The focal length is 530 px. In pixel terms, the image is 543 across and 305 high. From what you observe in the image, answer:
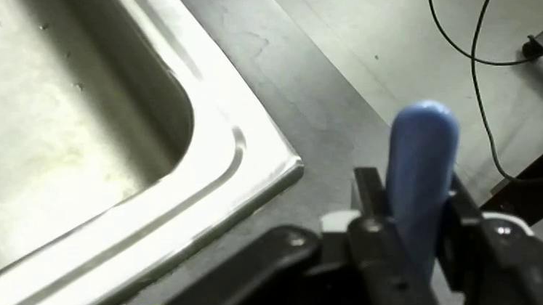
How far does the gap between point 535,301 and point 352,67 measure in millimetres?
1427

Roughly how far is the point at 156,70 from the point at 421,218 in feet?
0.82

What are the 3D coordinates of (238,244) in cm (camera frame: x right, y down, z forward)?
(-1.8, 5.0, 29.2)

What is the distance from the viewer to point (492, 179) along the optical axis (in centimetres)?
136.2

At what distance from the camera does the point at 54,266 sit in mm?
273

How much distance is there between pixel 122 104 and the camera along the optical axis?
0.44 metres

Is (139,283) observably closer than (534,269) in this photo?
No

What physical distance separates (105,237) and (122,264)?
0.02 m

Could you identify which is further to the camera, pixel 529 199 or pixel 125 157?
pixel 529 199

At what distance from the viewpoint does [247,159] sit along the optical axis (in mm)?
310

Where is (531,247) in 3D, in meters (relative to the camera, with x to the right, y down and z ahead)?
(0.058, 0.021, 0.115)

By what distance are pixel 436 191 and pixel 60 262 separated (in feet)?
0.66

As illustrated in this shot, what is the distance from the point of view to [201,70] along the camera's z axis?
338 mm

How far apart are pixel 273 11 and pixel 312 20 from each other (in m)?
1.22

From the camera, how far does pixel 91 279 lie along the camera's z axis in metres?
0.27

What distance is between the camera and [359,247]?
117 mm

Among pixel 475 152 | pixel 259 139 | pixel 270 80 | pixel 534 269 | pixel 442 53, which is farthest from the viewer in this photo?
pixel 442 53

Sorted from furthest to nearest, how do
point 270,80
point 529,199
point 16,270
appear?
1. point 529,199
2. point 270,80
3. point 16,270

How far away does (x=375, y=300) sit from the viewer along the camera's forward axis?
0.301 feet

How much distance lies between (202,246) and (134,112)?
0.602 ft

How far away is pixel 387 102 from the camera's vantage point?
1439 millimetres

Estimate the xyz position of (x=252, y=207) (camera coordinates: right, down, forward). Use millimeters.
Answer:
(-10, 31, 300)

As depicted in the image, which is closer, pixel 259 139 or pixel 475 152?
pixel 259 139
